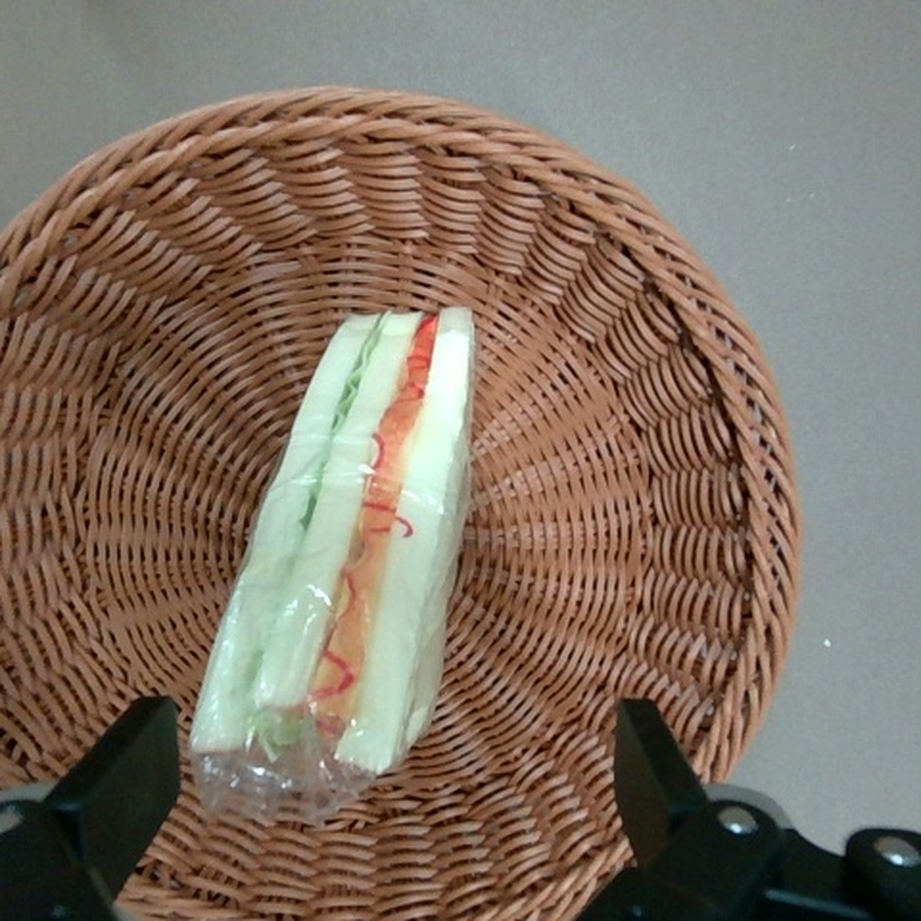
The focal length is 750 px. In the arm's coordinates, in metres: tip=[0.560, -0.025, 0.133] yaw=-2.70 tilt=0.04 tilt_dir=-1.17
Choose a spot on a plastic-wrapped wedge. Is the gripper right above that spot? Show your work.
Plastic-wrapped wedge: pixel (363, 576)
Going straight down, the gripper lands at: (406, 684)
Gap right in the picture ≈ -0.012 m
Gap up in the picture ≈ 0.022 m
Picture right, in the arm's axes = (cos(yaw), sin(yaw)) = (cos(-2.70), sin(-2.70)) = (-0.904, -0.427)
Picture up, in the arm's axes = (-sin(yaw), cos(yaw)) = (0.427, -0.904)
Move = gap right × picture right + gap up × picture up = -0.012 × (-0.904, -0.427) + 0.022 × (0.427, -0.904) = (0.020, -0.015) m
New position = tip + move = (0.560, -0.025) + (0.020, -0.015) = (0.580, -0.040) m
Distance to move = √(0.020² + (-0.015)²) = 0.025 m
Lined up (within 0.02 m)? 0.025 ≥ 0.02, so no
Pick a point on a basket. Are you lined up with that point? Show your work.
Basket: pixel (643, 384)
Going straight down, the gripper lands at: (406, 684)
Gap right in the picture ≈ 0.078 m
Gap up in the picture ≈ 0.069 m
Picture right, in the arm's axes = (cos(yaw), sin(yaw)) = (cos(-2.70), sin(-2.70)) = (-0.904, -0.427)
Picture up, in the arm's axes = (-sin(yaw), cos(yaw)) = (0.427, -0.904)
Move = gap right × picture right + gap up × picture up = 0.078 × (-0.904, -0.427) + 0.069 × (0.427, -0.904) = (-0.041, -0.096) m
New position = tip + move = (0.560, -0.025) + (-0.041, -0.096) = (0.519, -0.121) m
Distance to move = √((-0.041)² + (-0.096)²) = 0.104 m
Lined up (within 0.02 m)? 0.104 ≥ 0.02, so no
